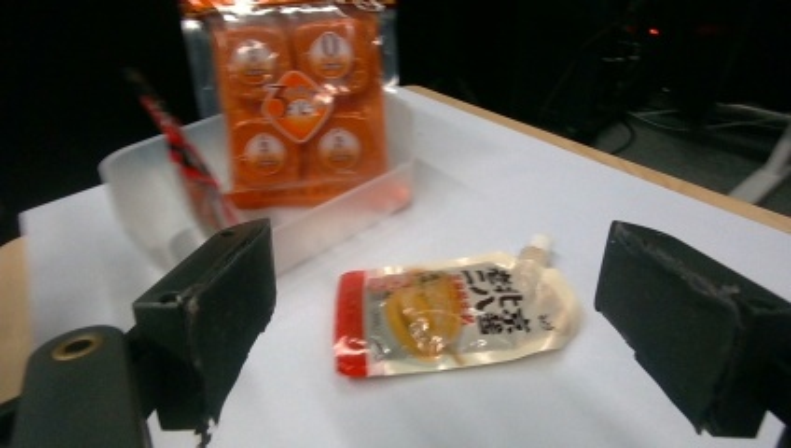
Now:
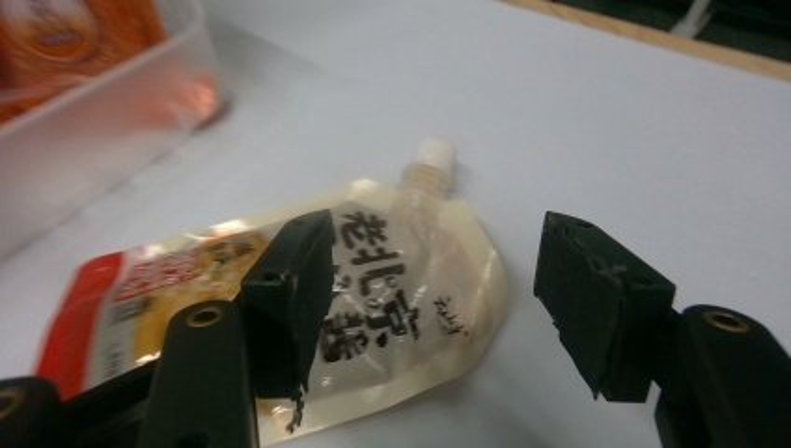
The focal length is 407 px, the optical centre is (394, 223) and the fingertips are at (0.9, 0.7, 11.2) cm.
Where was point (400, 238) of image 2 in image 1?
[519, 283]
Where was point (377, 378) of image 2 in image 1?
[507, 346]
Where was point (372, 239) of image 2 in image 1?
[503, 282]
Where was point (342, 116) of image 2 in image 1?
[481, 216]
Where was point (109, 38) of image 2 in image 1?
[363, 160]
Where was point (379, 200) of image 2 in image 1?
[507, 263]
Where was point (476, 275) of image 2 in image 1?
[562, 306]
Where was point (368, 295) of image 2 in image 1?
[503, 307]
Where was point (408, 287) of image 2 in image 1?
[523, 307]
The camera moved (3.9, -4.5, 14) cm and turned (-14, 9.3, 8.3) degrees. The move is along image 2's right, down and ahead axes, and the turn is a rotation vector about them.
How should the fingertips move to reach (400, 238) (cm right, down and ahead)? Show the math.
In image 1: (519, 283)
Lens distortion: small
Without the rotation = (519, 283) rotated by (14, -9.3, -8.3) degrees = (449, 169)
Parallax in y = 169 - 238 = -69 px
Pixels from centre = 169 - 223 = -54 px
Depth = (focal length * move down - pixels from centre * move ahead) / parallax = (407 * (-4.5) - (-54) * 14) / (-69) = (-1831.5 - (-756)) / (-69) = -1075.5 / (-69) = 15.6 cm
Right of the camera = (x - centre x) * depth / focal length = (400 - 394) * 15.6 / 407 = 0.2 cm
Down from the camera = (y - centre y) * depth / focal length = (238 - 223) * 15.6 / 407 = 0.6 cm
Offset = (right, down, depth) - fingertips = (0.2, 0.6, 15.6) - (0.9, 0.7, 11.2) = (-0.7, -0.1, 4.4) cm
If I closed now, would that point be between the fingertips? no
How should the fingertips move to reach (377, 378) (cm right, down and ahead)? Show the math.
In image 1: (507, 346)
Lens distortion: small
Without the rotation = (507, 346) rotated by (14, -9.3, -8.3) degrees = (444, 229)
Parallax in y = 229 - 378 = -149 px
Pixels from centre = 229 - 223 = 6 px
Depth = (focal length * move down - pixels from centre * move ahead) / parallax = (407 * (-4.5) - 6 * 14) / (-149) = (-1831.5 - 84) / (-149) = -1915.5 / (-149) = 12.9 cm
Right of the camera = (x - centre x) * depth / focal length = (377 - 394) * 12.9 / 407 = -0.5 cm
Down from the camera = (y - centre y) * depth / focal length = (378 - 223) * 12.9 / 407 = 4.9 cm
Offset = (right, down, depth) - fingertips = (-0.5, 4.9, 12.9) - (0.9, 0.7, 11.2) = (-1.4, 4.2, 1.7) cm
If I closed now, would that point be between the fingertips? no
